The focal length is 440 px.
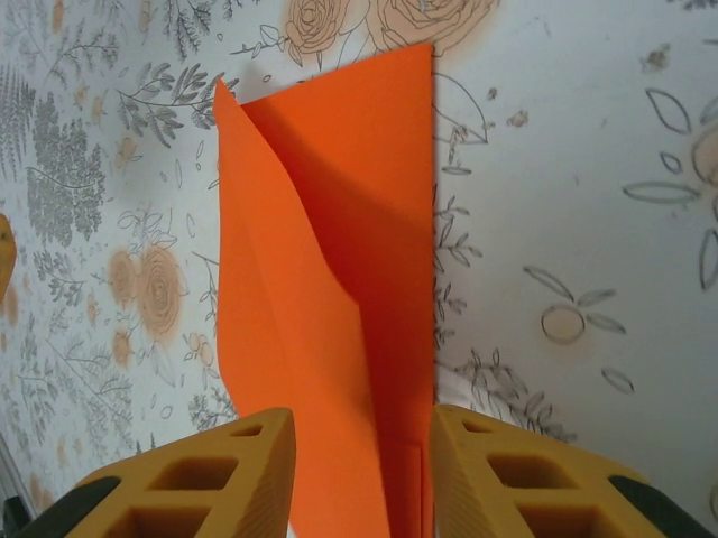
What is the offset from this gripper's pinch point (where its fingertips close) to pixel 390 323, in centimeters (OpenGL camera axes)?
(0.8, 1.9, -2.5)

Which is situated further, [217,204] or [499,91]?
[217,204]

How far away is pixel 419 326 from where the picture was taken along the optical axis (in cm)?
11.4

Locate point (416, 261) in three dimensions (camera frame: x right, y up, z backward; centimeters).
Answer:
(1.5, 0.2, -11.4)

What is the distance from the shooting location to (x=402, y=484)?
11.8 cm

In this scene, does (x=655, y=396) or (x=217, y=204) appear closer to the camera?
(x=655, y=396)

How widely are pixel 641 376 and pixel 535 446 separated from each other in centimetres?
2.8

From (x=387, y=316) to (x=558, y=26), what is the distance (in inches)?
3.03

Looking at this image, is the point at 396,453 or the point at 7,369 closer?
the point at 396,453

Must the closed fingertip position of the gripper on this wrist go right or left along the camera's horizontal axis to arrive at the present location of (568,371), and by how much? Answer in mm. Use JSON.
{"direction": "right", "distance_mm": 43}

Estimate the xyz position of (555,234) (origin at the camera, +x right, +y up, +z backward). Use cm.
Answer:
(4.1, 0.7, -9.3)

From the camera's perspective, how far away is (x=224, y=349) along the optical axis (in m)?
0.17

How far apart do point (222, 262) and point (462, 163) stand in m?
0.10

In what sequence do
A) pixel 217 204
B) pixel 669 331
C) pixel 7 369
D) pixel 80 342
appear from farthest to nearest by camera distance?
pixel 7 369
pixel 80 342
pixel 217 204
pixel 669 331

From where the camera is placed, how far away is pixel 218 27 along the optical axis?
0.17m

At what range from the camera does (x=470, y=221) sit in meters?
0.10

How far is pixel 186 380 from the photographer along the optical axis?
0.20 metres

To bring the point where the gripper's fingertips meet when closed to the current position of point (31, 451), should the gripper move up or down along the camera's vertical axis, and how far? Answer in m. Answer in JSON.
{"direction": "down", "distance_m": 0.120}

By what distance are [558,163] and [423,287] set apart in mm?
43

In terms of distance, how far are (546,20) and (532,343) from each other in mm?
69

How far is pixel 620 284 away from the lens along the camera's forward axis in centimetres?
8.5

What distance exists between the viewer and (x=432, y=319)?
113 mm

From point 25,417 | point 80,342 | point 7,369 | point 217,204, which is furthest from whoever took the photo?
point 7,369

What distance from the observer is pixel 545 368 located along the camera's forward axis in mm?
95

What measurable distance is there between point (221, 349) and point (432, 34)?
131mm

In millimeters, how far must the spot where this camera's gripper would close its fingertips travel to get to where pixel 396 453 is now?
31

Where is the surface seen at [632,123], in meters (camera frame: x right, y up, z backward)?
(0.052, 0.027, -0.083)
